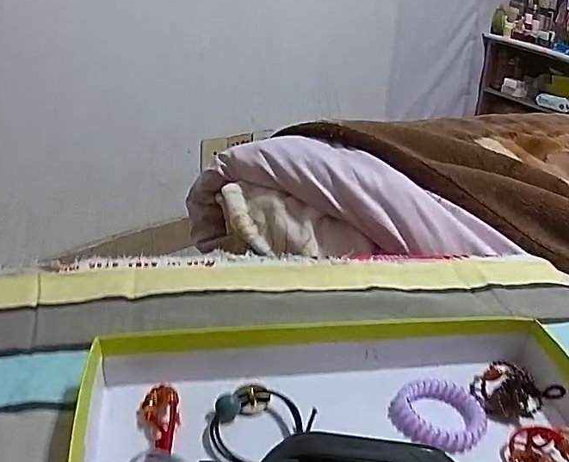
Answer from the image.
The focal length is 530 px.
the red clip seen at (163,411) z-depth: 24.8 cm
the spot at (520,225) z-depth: 62.8 cm
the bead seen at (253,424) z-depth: 25.8 cm
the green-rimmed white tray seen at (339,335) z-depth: 29.6 cm
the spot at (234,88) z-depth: 143.6 cm
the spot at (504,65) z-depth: 226.8 cm
